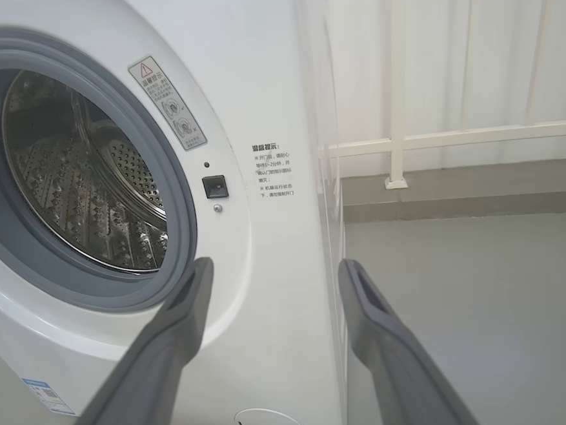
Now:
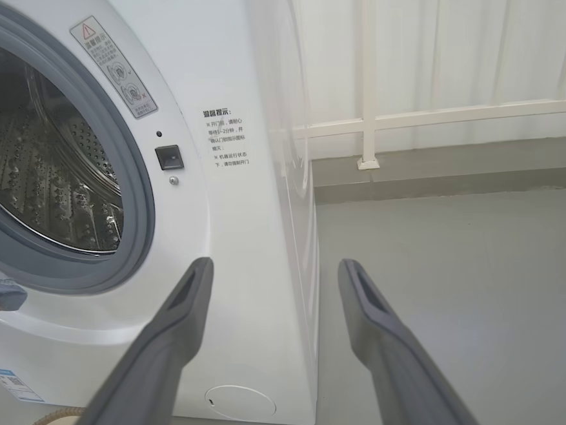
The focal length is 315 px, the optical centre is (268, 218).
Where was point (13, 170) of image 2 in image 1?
[57, 189]
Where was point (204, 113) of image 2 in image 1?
[253, 147]
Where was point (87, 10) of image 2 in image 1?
[145, 50]
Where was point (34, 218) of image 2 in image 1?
[74, 235]
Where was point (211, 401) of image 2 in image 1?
[240, 423]
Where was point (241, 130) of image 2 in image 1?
[287, 163]
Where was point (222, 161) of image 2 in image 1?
[268, 192]
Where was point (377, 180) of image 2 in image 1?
[405, 200]
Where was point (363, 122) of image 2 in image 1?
[391, 142]
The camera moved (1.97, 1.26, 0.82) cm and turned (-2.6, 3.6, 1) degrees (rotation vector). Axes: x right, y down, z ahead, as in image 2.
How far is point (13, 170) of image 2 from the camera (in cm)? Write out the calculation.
Match in image 1: (57, 189)
Lens distortion: too large to triangulate
Depth ≈ 51.0 cm
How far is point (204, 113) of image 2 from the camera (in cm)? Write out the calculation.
Match in image 1: (253, 147)
Lens distortion: small
Corrected for the turn = (253, 147) rotated by (2.6, -3.6, -1) degrees = (231, 132)
Shift in x = 231 − 204 = 27 px
Pixels from centre = 231 − 268 = -37 px
Depth = (focal length × move right − pixels from centre × move ahead) / shift = (315 × 1.97 − (-37) × 0.82) / 27 = (620.55 − (-30.34)) / 27 = 650.89 / 27 = 24.1 cm
